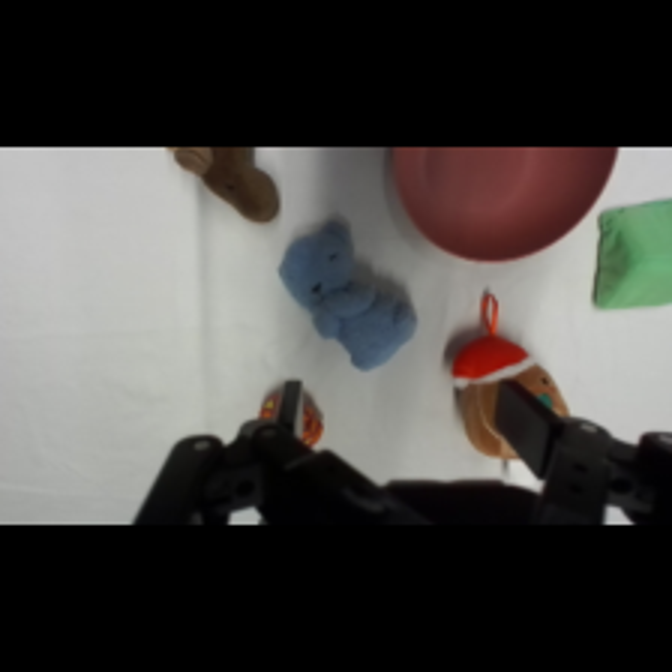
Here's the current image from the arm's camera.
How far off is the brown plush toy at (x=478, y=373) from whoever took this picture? Around 346 mm.
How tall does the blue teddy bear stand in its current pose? Around 66 mm.
